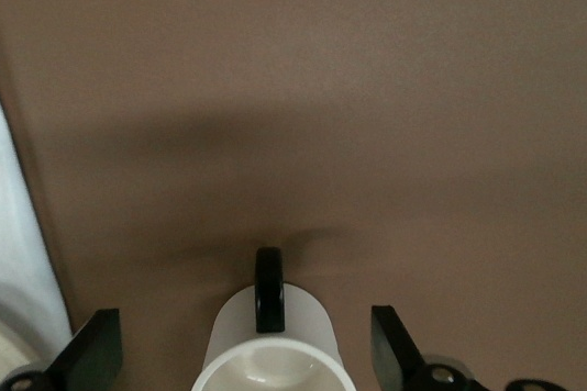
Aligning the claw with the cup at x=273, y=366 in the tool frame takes 1.1 cm right and 11.0 cm down.
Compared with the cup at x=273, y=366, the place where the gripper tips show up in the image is higher.
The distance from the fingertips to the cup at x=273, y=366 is 17.7 cm.
